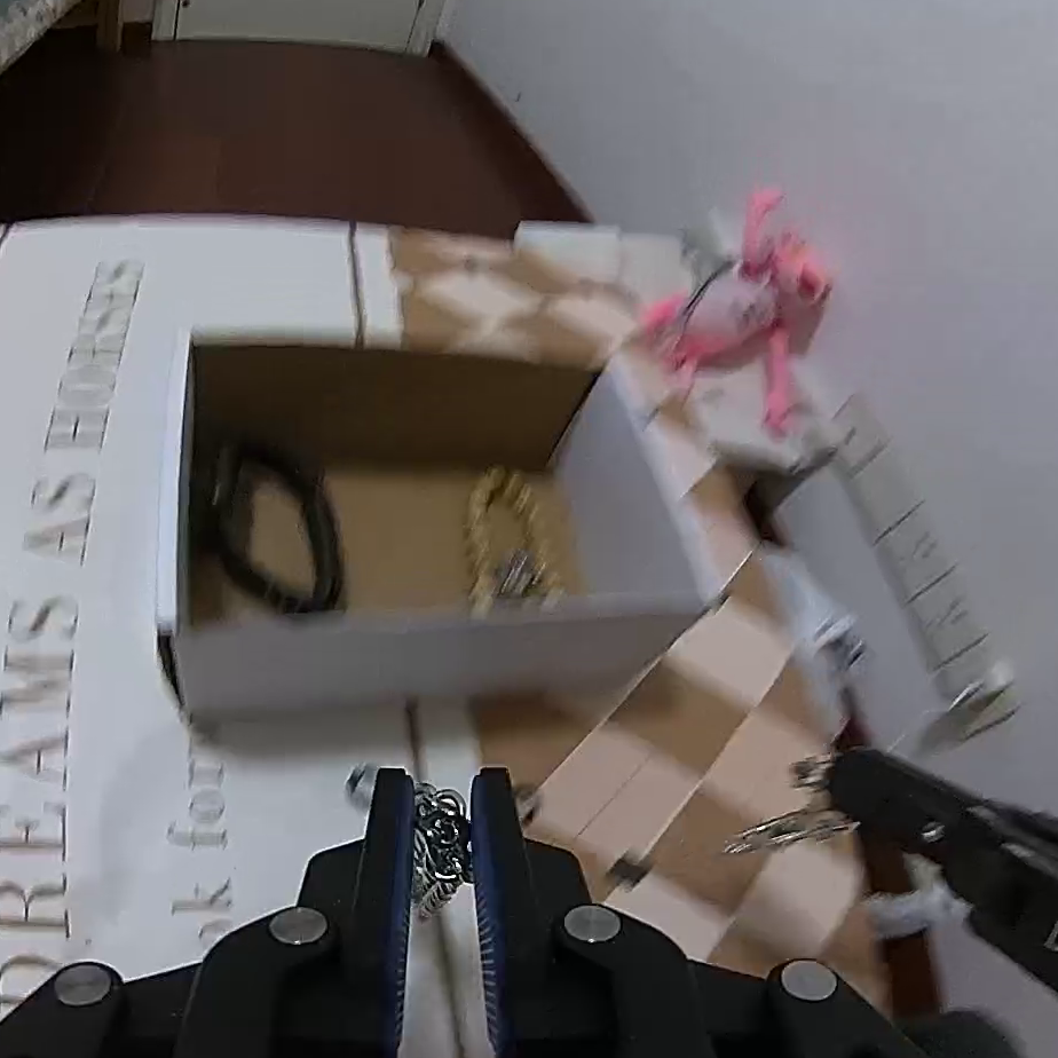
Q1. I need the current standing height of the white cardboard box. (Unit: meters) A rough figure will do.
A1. about 0.07 meters

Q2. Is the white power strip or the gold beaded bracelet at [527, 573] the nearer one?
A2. the gold beaded bracelet

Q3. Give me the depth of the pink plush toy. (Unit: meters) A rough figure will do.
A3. about 0.75 meters

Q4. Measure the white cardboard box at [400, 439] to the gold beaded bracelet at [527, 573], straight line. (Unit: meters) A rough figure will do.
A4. about 0.08 meters

